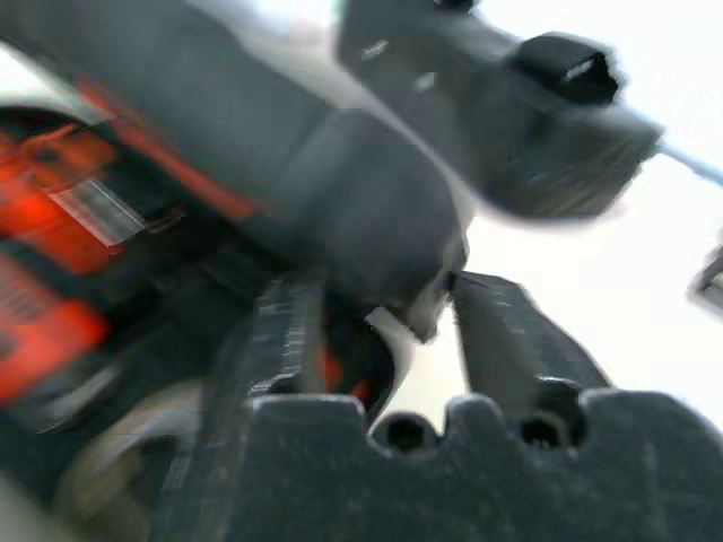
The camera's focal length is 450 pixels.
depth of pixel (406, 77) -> 38.8 cm
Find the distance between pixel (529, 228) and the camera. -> 34.9 cm
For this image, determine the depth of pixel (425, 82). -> 37.0 cm
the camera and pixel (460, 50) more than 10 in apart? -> Yes
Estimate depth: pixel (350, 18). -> 44.0 cm
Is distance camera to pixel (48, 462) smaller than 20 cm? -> Yes
